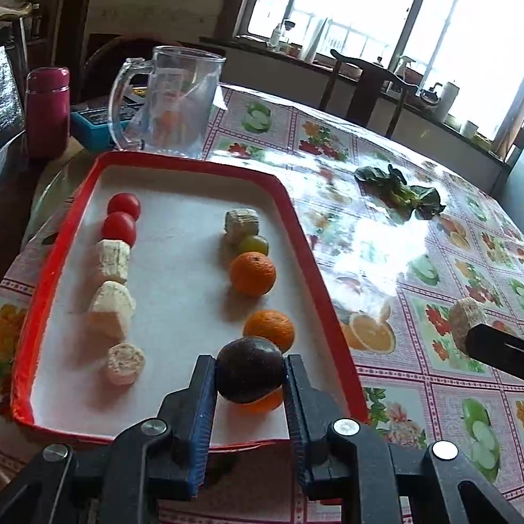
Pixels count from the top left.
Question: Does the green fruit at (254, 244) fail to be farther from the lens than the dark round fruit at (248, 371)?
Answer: no

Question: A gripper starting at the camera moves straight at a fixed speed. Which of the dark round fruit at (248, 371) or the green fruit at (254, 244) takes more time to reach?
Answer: the green fruit

